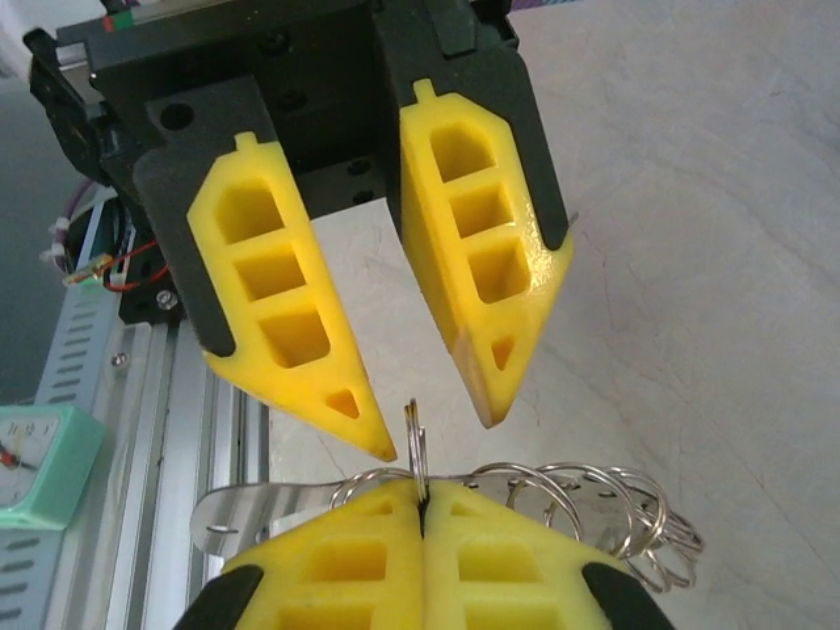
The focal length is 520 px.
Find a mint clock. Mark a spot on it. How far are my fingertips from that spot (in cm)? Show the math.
Where the fingertips would meet: at (422, 511), depth ~ 9.3 cm
Mint clock: at (47, 442), depth ~ 27.2 cm
Forward = object depth - fingertip depth = 27.2 - 9.3 = 17.9 cm
Right of the fingertips ~ -19.7 cm
Down from the fingertips ~ 3.2 cm
Total distance = sqrt(forward**2 + right**2 + down**2) = sqrt(17.9**2 + (-19.7)**2 + 3.2**2) = 26.8 cm
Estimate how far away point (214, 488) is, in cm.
27.8
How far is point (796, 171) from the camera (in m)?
0.39
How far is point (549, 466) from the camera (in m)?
0.16
